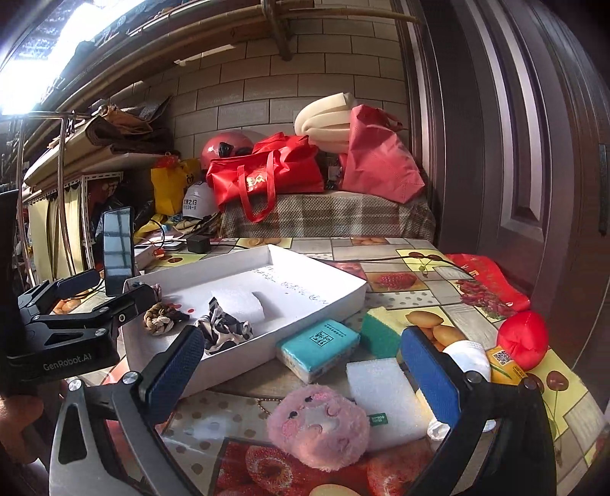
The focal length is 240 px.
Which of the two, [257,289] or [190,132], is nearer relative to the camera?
[257,289]

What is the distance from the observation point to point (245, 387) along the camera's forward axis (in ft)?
0.64

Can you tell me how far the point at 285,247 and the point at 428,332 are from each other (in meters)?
0.42

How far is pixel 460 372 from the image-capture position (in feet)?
0.21

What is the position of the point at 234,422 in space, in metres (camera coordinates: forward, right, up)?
(0.156, -0.057, -0.137)

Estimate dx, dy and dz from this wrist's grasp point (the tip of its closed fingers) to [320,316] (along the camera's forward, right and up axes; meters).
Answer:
(0.129, 0.019, -0.028)

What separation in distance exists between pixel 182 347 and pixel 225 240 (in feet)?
2.04

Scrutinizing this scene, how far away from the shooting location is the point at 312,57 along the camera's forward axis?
2.808ft

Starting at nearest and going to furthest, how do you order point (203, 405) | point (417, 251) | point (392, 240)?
point (203, 405)
point (417, 251)
point (392, 240)

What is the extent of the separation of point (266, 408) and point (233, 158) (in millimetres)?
782

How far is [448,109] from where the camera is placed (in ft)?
1.85

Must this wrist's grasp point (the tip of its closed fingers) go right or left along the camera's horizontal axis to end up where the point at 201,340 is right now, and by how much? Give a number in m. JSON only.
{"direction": "left", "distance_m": 0.050}

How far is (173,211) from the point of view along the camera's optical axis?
914mm

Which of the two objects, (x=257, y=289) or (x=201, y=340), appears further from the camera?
(x=257, y=289)

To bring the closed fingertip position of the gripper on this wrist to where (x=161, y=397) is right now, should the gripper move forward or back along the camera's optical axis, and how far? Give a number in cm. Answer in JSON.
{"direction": "back", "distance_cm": 6.9}

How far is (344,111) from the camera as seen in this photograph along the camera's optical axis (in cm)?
69.5

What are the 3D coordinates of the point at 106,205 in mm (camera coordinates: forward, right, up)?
(836, -967, 262)

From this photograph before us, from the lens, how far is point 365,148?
685 mm

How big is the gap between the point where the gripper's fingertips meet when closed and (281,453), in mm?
110

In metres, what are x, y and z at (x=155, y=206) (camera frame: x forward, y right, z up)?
(0.912, -0.677, 0.241)

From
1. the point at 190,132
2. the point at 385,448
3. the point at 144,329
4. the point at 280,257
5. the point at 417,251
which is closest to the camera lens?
the point at 385,448

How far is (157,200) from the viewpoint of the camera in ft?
2.92

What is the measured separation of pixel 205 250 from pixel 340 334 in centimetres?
47.9

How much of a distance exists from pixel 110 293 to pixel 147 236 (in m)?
0.69

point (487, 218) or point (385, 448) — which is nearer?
point (385, 448)

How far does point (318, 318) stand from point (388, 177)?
569 millimetres

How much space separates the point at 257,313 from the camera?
0.29 meters
